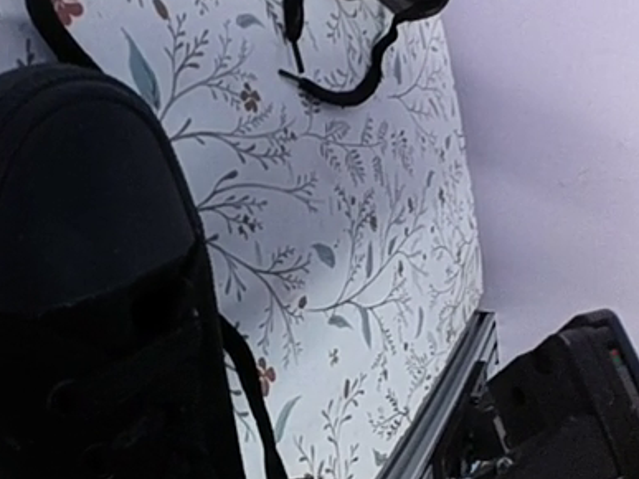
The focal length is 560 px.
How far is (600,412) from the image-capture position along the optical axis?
0.408 ft

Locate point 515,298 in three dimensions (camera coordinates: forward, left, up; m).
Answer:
(0.698, -0.254, -0.076)

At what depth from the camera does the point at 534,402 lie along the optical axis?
14.5 centimetres

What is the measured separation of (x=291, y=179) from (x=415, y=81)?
0.257 meters

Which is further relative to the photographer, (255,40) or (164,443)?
(255,40)

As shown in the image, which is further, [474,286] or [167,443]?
[474,286]

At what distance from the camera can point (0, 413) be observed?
93mm

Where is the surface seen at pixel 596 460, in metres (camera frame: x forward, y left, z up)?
(0.117, -0.067, -0.052)

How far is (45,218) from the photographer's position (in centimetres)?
9.8

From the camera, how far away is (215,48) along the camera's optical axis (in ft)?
0.730

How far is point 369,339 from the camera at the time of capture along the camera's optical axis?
34.2 cm

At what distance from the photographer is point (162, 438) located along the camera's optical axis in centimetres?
11.8

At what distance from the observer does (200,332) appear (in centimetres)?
14.1

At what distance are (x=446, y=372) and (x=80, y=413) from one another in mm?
448

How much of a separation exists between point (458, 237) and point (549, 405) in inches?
17.06

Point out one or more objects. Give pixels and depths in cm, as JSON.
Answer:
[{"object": "black shoe", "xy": [52, 263], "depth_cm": 9.9}]

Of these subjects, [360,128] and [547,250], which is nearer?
[360,128]

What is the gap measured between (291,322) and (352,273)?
0.074m
